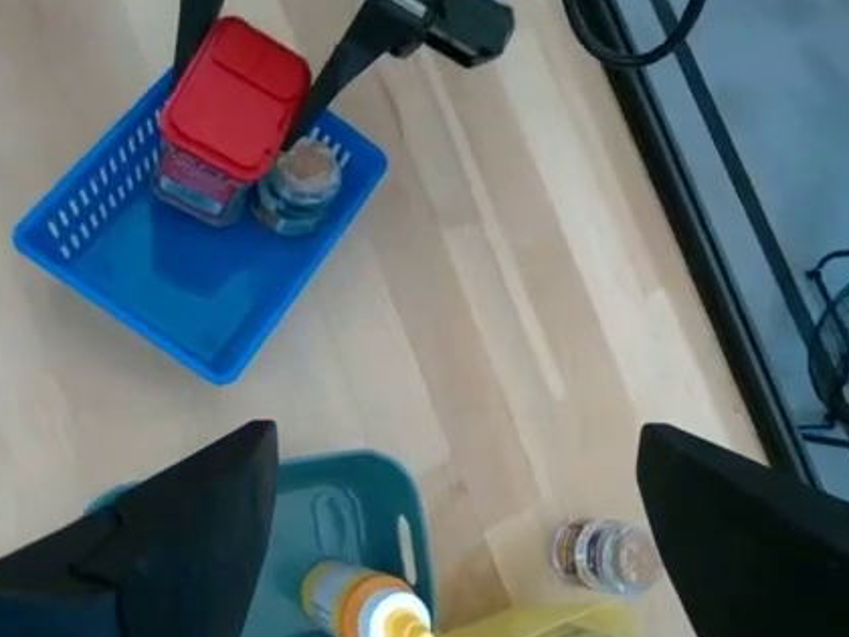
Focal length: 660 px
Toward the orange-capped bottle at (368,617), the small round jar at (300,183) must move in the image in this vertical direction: down.
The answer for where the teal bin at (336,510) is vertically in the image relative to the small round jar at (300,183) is down.
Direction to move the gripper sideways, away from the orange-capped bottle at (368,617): right.
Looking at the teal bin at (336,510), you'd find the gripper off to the right in this shot.
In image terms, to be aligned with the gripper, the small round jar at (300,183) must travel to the right.
